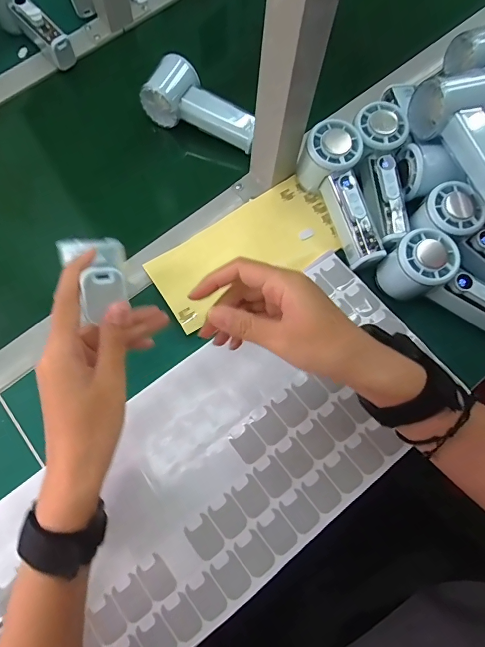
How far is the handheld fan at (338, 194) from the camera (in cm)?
41.7
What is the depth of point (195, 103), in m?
0.440
